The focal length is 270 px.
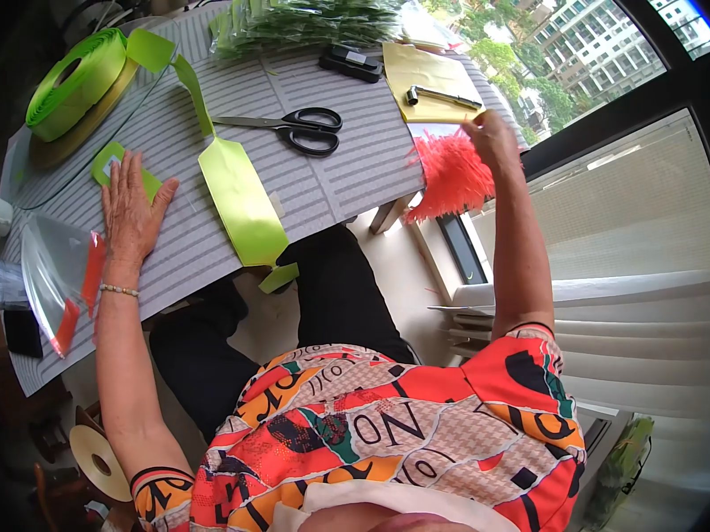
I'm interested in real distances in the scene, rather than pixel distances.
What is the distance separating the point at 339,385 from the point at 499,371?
18.2 centimetres

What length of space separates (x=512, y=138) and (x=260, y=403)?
1.643 feet

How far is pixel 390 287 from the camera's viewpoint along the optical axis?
1.183 m

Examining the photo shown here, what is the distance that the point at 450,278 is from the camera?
1.170 metres

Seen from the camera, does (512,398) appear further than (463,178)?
No

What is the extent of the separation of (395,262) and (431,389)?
979mm

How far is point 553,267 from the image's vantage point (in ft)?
18.496

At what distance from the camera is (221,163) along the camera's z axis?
293 millimetres

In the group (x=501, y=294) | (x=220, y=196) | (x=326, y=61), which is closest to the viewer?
(x=220, y=196)

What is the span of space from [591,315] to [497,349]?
1.384ft

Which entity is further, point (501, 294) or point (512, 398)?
point (501, 294)

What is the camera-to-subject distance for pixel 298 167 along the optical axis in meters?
0.336

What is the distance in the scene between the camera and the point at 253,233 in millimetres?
313

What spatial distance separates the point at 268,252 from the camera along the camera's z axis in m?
0.324

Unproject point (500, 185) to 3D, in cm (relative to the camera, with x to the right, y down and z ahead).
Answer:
(18.7, -10.5, 30.4)

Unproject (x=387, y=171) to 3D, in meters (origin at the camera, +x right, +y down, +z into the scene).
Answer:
(0.046, -0.133, 0.366)

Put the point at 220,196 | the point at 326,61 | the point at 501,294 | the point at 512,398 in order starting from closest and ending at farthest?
the point at 512,398 < the point at 220,196 < the point at 501,294 < the point at 326,61

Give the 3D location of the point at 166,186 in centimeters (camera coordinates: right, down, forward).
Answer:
(-23.3, -9.7, 26.7)

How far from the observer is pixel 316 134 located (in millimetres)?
340

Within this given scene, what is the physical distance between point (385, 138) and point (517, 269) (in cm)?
26.3

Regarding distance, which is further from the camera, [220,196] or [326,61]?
[326,61]

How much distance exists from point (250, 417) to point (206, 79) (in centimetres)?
50.8

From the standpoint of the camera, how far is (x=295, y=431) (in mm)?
236
